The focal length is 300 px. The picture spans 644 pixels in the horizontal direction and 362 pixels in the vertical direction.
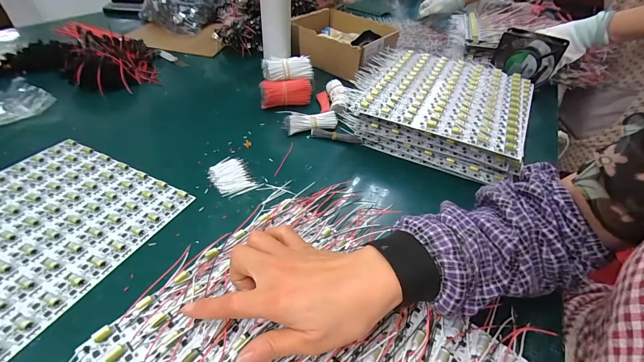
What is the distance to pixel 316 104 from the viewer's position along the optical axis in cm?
60.3

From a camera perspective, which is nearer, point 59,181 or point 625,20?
point 59,181

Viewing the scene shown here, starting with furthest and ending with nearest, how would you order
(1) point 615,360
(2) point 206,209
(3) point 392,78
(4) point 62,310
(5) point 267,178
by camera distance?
(3) point 392,78, (5) point 267,178, (2) point 206,209, (4) point 62,310, (1) point 615,360

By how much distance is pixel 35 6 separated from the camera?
1598 millimetres

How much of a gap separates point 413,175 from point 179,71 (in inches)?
21.39

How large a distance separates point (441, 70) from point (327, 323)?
52.8cm

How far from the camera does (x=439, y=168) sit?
0.458 meters

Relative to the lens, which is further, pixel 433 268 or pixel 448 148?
pixel 448 148

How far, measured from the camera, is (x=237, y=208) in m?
0.374

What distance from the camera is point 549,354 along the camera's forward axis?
268mm

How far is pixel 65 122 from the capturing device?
0.488 m

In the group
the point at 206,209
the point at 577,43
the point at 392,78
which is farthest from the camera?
the point at 577,43

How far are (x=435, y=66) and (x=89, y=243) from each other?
61.8cm

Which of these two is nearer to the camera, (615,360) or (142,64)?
(615,360)

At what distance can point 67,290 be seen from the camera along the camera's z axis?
0.277 m

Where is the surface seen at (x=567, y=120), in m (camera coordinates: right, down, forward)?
(0.738, -0.183, 0.888)

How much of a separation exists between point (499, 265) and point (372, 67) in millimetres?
430

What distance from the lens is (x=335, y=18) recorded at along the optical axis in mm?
770

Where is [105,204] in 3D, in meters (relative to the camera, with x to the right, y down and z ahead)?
(-0.259, 0.028, 0.354)

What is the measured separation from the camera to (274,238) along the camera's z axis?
0.272 metres

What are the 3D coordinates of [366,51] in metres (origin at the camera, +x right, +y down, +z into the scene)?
(0.092, -0.270, 0.617)

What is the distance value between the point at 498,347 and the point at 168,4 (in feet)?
3.112

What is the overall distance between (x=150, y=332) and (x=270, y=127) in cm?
35.0
